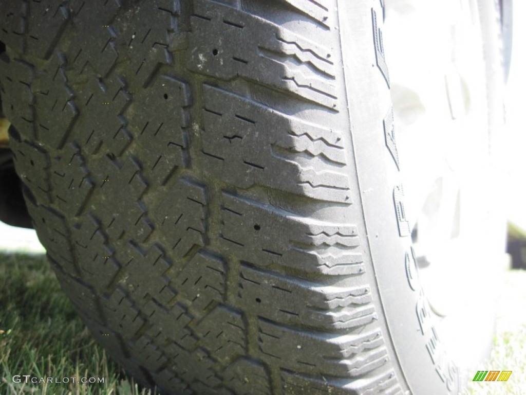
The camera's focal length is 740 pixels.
Estimate depth: the point at (x=294, y=280). Looking through the camera, the point at (x=294, y=280) is about 319 mm away.
What's the distance to the tread block near (x=273, y=150) from the camera position? The tread block near (x=273, y=150) lies at roughly 306 mm from the camera.
What distance is the point at (x=130, y=144) from the camera at? In this image, the depth of the point at (x=130, y=144) is roughly 320 mm.
Where along the depth axis is the point at (x=257, y=218), counting from the camera? Relative to the camera, the point at (x=257, y=218) sits at a depth of 313 mm.
Find the distance between the point at (x=37, y=154) and the camera. The point at (x=37, y=154) lies at roughly 340 mm from the camera.
